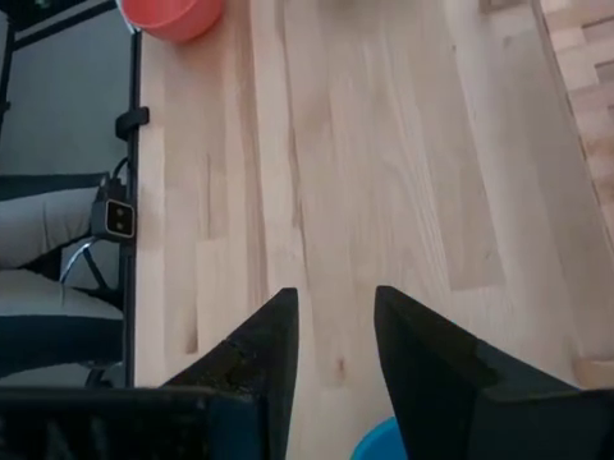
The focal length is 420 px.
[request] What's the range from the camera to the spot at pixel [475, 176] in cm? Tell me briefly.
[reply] 40.7cm from the camera.
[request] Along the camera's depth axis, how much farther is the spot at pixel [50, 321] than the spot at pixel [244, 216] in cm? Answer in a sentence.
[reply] The spot at pixel [50, 321] is 31.0cm farther back.
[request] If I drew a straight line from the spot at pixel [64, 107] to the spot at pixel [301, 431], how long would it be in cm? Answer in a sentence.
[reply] I'd say 211.3cm.
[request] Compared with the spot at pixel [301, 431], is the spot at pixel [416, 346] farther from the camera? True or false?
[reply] false
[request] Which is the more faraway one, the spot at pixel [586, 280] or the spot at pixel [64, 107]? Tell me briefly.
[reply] The spot at pixel [64, 107].
